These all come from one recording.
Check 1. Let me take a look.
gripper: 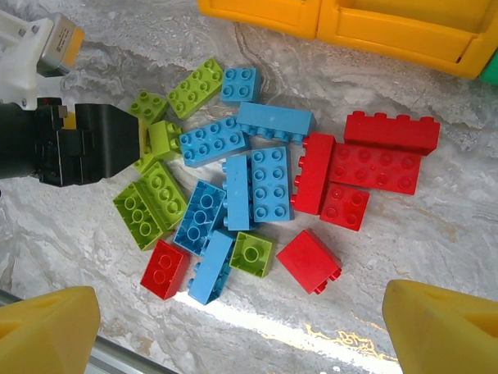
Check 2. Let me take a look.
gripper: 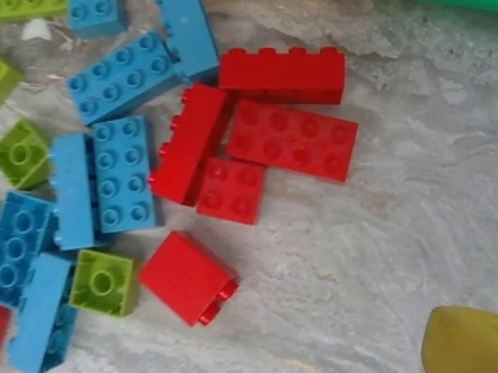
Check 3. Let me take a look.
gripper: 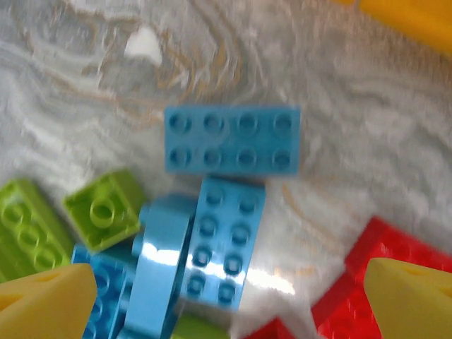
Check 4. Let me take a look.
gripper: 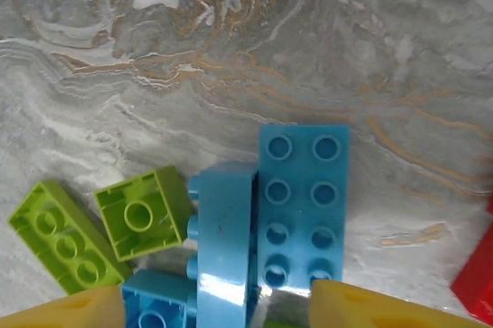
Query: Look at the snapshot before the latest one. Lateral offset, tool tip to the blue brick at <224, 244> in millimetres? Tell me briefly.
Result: Approximately 2 mm left.
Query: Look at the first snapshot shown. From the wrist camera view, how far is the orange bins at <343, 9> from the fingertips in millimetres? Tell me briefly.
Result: roughly 233 mm
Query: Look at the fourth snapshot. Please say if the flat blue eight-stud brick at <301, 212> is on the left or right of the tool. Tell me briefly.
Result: Pretty sure it's right.
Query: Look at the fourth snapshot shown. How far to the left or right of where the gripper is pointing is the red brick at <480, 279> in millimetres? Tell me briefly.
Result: It comes to 92 mm right.
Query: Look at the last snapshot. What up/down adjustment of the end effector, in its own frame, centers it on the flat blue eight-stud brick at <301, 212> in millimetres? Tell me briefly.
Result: Target offset 3 mm up.
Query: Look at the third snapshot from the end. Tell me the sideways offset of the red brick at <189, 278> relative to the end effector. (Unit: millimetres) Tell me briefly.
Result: Something like 6 mm right.
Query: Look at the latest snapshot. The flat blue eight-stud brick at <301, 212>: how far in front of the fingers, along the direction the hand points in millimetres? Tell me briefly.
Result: That'd be 39 mm.
